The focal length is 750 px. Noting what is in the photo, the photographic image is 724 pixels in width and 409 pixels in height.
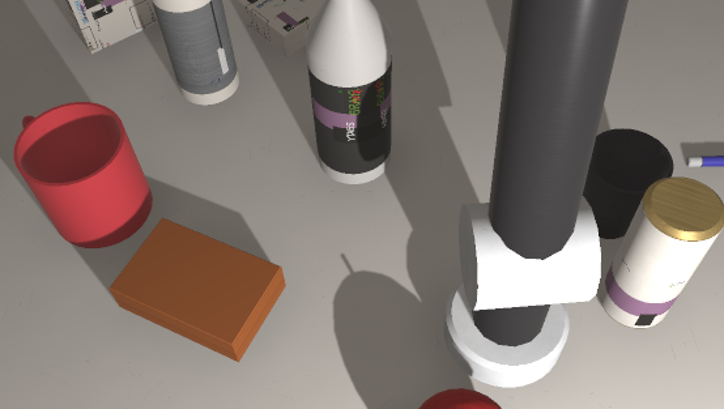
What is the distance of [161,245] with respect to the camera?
0.625m

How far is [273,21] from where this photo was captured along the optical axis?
0.788 m

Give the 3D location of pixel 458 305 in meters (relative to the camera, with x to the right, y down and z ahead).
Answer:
(0.074, 0.078, 0.581)

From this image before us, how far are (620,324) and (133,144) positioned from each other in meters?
0.474

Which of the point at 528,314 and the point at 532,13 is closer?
the point at 532,13

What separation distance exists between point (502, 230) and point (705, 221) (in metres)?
0.143

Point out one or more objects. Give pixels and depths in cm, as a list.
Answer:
- bottle [190, 13]: 67.1 cm
- box [199, 288]: 59.9 cm

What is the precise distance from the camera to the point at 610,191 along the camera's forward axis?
59.3cm

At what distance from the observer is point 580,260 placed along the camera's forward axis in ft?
1.546

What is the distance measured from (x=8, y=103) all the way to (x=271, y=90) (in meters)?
0.273

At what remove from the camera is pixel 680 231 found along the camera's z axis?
19.63 inches

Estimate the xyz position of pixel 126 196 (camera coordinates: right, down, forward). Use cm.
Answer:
(-20.1, -0.7, 63.8)

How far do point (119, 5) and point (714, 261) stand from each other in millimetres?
625

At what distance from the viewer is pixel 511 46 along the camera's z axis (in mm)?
389

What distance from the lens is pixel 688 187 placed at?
51.8 centimetres

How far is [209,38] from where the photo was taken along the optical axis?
701mm
